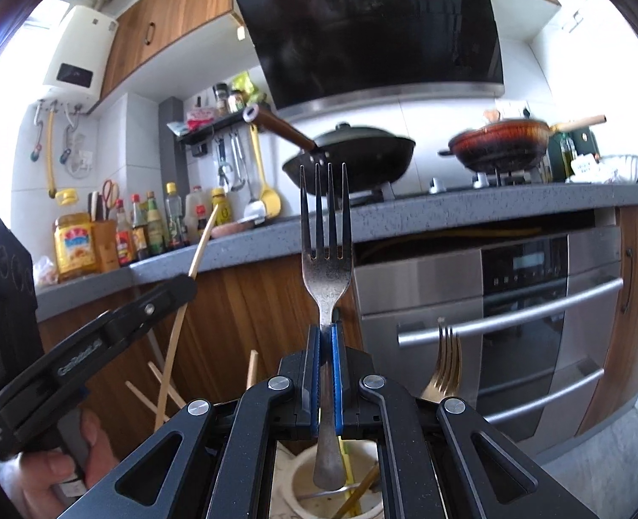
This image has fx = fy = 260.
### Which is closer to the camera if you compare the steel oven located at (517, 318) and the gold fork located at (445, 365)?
The gold fork

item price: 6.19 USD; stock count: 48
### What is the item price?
The item price is 6.19 USD.

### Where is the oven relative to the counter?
The oven is under the counter.

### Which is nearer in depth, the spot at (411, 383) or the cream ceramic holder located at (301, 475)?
The cream ceramic holder located at (301, 475)

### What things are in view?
There are forks, pans, bottles, an oven, a counter, chopsticks and a black gripper.

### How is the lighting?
Bright and clear

